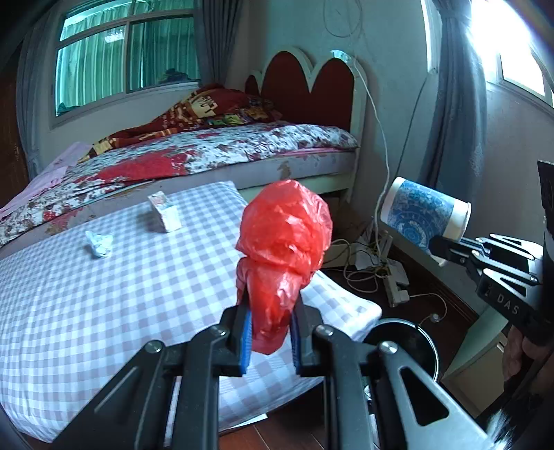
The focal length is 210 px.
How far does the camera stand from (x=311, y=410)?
0.441m

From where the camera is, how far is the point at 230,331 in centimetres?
7.9

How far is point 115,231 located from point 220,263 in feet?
0.982

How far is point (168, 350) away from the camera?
2.67 inches

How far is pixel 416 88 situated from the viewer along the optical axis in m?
0.563

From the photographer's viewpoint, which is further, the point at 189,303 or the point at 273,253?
the point at 189,303

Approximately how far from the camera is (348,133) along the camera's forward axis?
897mm

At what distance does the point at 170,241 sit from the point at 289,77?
137.1cm

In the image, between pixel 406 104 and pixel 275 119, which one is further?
pixel 275 119

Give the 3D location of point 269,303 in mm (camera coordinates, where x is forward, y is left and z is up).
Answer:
(93, 0, -30)

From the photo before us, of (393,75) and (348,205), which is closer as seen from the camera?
(393,75)

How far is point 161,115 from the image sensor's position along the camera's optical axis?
4.547 feet

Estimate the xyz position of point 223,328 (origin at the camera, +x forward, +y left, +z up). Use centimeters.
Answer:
(8.0, 1.9, -3.8)

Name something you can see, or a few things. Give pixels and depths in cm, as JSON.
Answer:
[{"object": "cup", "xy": [424, 216], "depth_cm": 15.4}, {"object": "crumpled tissue", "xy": [99, 243], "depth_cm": 31.8}, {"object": "bed", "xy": [207, 156], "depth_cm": 62.7}, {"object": "small white carton", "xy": [165, 215], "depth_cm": 36.8}, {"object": "crumpled red plastic bag", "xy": [284, 253], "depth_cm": 10.0}]

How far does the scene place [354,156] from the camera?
94.3 centimetres

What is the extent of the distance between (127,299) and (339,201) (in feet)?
3.527

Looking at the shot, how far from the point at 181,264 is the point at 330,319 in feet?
0.775

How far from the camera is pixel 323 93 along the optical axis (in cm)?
96.8
